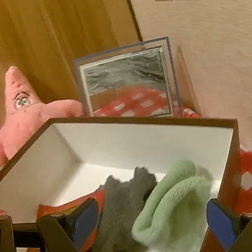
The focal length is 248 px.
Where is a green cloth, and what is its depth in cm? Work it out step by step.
Position in the image: (176, 206)
Edges: (157, 251), (202, 175)
Span in pixels = √((202 − 157)² + (251 − 175)²) = 88 px
Real span ≈ 10.3 cm
Distance = focal length × real span ÷ span in pixels = 248 × 10.3 ÷ 88 = 29.0 cm
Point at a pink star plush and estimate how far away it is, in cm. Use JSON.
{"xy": [21, 113], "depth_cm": 46.7}
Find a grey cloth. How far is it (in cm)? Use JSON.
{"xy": [124, 196], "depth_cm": 34.3}
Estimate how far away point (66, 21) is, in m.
0.52
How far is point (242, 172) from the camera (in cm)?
37.0
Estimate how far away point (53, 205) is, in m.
0.43
